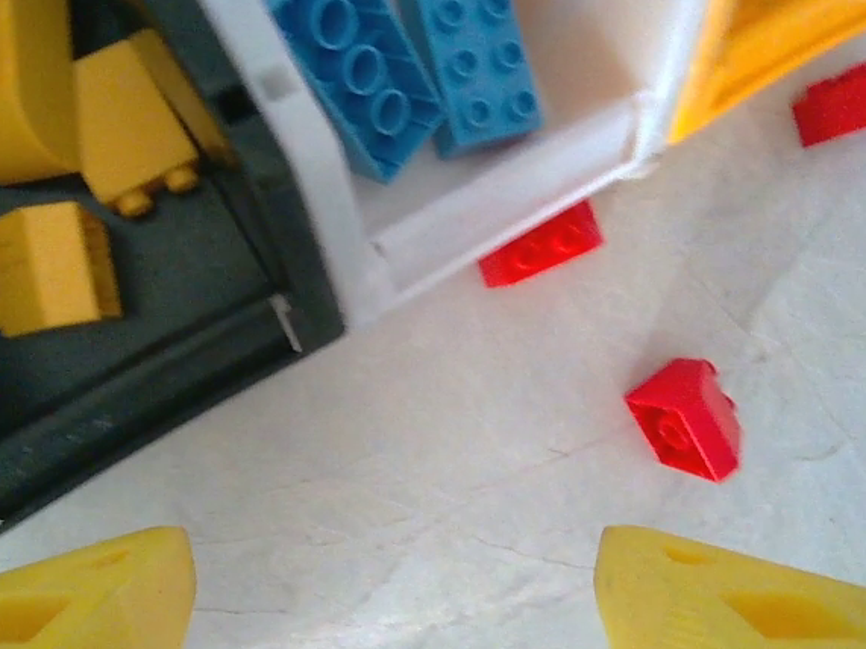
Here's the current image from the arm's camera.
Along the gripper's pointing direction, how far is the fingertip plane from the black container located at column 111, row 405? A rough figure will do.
About 0.06 m
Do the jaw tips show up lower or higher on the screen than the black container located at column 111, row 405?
Lower
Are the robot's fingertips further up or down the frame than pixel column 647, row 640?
Up
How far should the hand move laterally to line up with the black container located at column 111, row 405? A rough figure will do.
Left by 0.07 m
